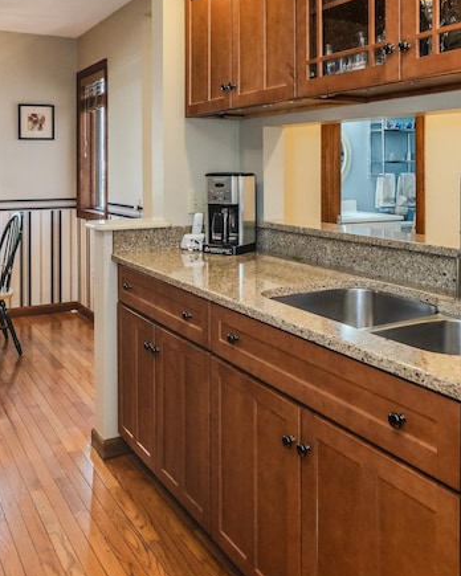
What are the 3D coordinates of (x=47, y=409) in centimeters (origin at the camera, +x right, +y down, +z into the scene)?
(-102, 67, 350)

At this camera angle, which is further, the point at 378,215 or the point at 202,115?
the point at 378,215

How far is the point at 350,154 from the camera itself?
4.74m

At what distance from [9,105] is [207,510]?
4387mm

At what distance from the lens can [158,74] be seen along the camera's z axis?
306cm

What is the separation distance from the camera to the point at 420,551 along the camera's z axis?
4.38 feet

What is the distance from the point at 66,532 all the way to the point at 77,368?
1928mm

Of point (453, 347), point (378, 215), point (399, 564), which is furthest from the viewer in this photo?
point (378, 215)

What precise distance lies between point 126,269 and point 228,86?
924mm

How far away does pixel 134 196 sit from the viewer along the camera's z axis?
4610 mm

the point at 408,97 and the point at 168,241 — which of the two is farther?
the point at 168,241

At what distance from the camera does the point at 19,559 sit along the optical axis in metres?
2.19

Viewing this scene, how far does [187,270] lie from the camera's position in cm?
247

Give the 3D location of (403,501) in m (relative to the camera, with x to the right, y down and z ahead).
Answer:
(0.35, 0.43, 1.37)

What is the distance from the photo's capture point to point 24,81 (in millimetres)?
5407

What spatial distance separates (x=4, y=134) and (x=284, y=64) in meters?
3.77

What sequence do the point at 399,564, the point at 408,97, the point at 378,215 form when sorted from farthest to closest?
the point at 378,215 > the point at 408,97 > the point at 399,564

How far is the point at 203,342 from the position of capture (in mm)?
2147

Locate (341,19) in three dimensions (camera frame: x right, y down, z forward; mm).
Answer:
(381, -932, 2141)

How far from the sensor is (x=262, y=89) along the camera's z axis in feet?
8.25

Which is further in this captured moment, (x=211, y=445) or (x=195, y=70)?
(x=195, y=70)

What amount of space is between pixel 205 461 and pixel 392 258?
0.96m

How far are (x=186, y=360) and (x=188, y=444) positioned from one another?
30 centimetres
